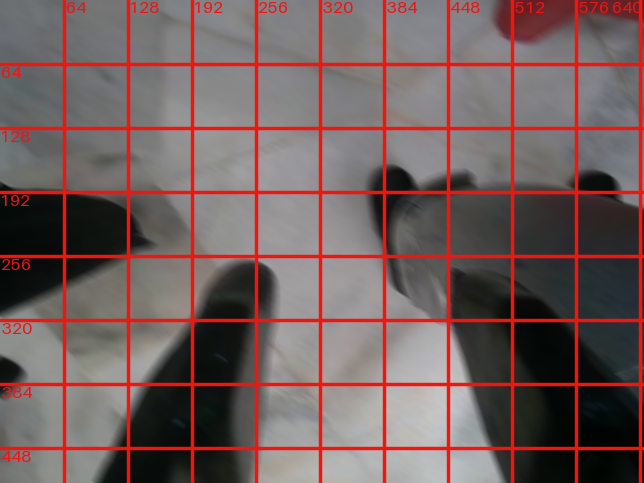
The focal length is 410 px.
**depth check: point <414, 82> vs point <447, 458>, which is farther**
Checking point <414, 82> against point <447, 458>, the farther from the camera turns out to be point <447, 458>.

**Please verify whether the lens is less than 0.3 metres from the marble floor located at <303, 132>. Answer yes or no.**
no

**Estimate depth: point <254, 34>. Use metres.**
The camera is separated from point <254, 34> by 0.575 metres.

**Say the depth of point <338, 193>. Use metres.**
The z-distance from the camera to point <338, 193> is 0.609 metres.

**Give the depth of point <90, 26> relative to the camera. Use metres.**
The depth of point <90, 26> is 0.596 metres.

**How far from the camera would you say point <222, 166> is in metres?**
Looking through the camera, point <222, 166> is about 0.613 metres away.

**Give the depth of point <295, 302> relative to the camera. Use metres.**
In camera coordinates, point <295, 302> has a depth of 0.646 metres.

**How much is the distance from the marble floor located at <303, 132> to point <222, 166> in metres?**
The segment joining the marble floor located at <303, 132> and point <222, 166> has a length of 0.132 metres.

